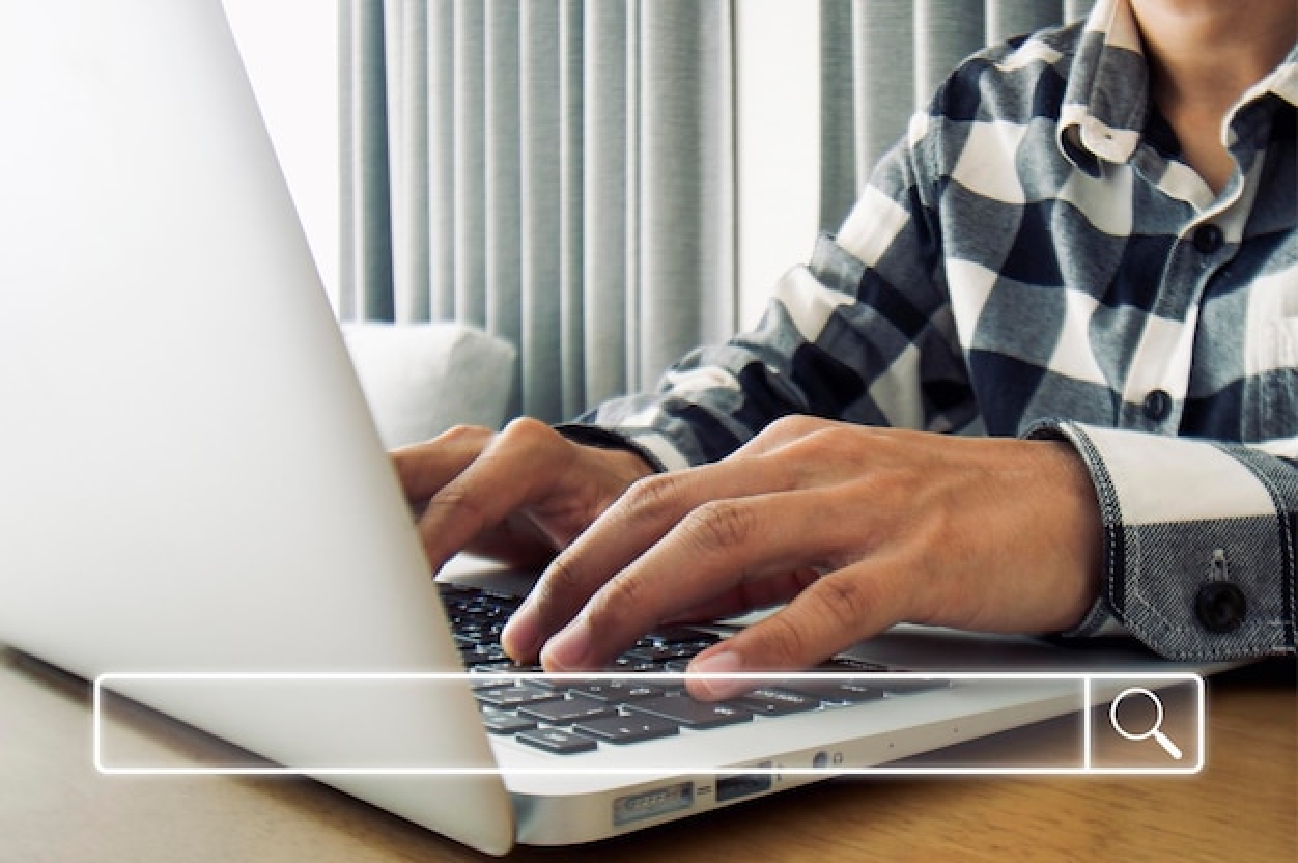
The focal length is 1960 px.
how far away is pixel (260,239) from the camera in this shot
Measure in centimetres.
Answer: 37.1 centimetres from the camera.
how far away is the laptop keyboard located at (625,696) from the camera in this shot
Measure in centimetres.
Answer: 47.9 centimetres from the camera.
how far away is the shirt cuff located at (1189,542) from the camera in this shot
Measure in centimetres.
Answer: 58.1 centimetres from the camera.
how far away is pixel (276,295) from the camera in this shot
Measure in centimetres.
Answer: 37.3 centimetres from the camera.
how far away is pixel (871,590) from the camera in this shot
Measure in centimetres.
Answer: 52.0 centimetres from the camera.
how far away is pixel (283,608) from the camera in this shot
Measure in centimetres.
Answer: 40.1 centimetres from the camera.
